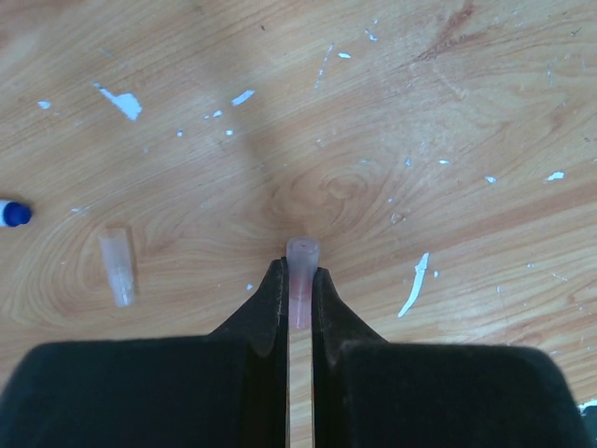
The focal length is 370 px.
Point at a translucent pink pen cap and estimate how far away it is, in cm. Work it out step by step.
Location: (113, 240)
Edge pixels: (111, 228), (126, 305)
Size in the image = √((126 − 111)² + (305 − 228)²) = 78 px
Real size ≈ 3.4 cm
Depth = focal length × real size ÷ size in the image = 370 × 3.4 ÷ 78 = 16.1 cm
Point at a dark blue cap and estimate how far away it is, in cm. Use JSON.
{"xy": [17, 214], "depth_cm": 13.7}
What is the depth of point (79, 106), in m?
0.128
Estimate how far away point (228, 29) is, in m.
0.120
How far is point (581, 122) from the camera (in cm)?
13.5
